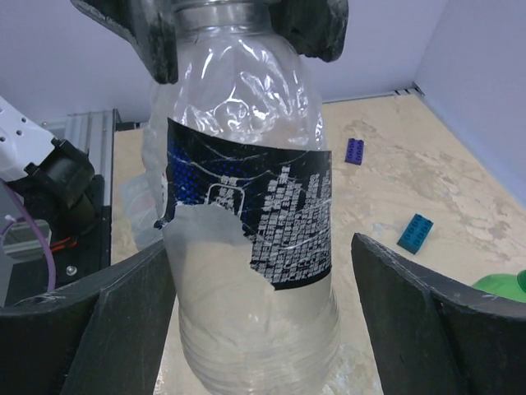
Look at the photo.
1. Please work out how wide the blue brick at (417, 230) is.
3.3 cm.
2. Along the viewing direction, how far away is the green bottle?
34.2 cm.
